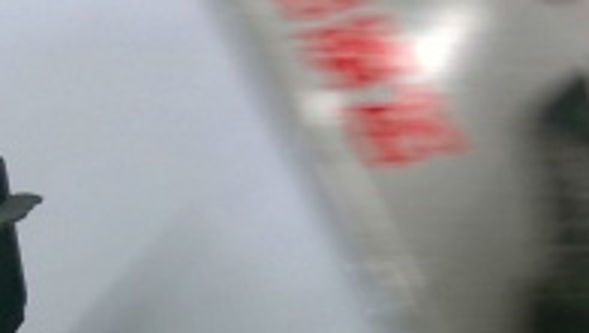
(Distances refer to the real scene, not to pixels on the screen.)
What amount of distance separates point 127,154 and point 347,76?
48 millimetres

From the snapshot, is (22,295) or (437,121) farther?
(437,121)

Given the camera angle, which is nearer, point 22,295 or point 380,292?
point 22,295

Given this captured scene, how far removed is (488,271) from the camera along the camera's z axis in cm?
12.2

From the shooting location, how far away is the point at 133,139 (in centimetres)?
13.2

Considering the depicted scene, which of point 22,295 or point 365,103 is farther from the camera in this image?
point 365,103

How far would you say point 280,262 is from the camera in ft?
0.400

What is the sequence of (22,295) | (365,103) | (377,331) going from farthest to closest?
(365,103)
(377,331)
(22,295)

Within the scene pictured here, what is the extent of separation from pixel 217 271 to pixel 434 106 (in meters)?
0.056

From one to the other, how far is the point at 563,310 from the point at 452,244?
0.076 feet

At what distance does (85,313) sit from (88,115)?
41 millimetres

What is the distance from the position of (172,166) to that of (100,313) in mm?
32

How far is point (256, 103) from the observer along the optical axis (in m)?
0.136

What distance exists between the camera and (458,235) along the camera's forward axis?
0.409 ft

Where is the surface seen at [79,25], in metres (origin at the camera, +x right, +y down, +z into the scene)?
(-0.047, -0.031, 0.145)

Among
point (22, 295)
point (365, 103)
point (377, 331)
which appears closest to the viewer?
point (22, 295)

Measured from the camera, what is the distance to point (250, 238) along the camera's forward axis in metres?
0.124

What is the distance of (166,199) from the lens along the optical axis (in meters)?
0.127

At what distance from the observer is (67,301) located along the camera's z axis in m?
0.118

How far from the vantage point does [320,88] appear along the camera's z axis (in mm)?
138

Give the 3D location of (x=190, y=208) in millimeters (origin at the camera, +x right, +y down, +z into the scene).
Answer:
(-20, 8, 126)

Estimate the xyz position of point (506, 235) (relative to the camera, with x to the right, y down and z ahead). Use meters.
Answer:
(0.041, 0.013, 0.125)

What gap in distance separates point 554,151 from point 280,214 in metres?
0.058
